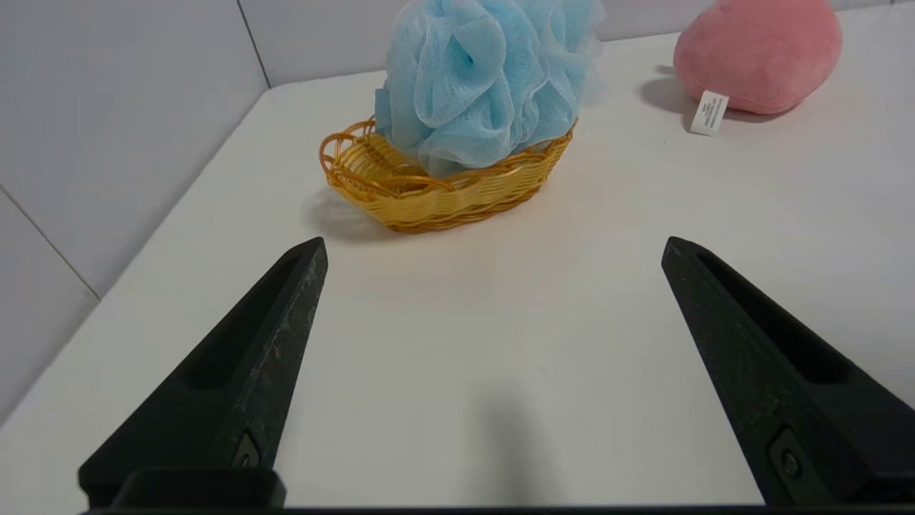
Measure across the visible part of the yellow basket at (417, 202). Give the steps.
True span ~ 14.5 cm
Opposite edges: (325, 172), (542, 183)
Span in the image = sqrt((542 - 325)**2 + (183 - 172)**2) = 217 px
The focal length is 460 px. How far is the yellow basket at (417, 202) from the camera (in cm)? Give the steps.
Distance from the camera = focal length * true span / span in the image = 460 * 14.5 / 217 = 30.7 cm
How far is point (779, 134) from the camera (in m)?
0.365
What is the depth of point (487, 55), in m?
0.233
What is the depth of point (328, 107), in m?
0.524
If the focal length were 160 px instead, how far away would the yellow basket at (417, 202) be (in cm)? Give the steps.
Distance from the camera = focal length * true span / span in the image = 160 * 14.5 / 217 = 10.7 cm
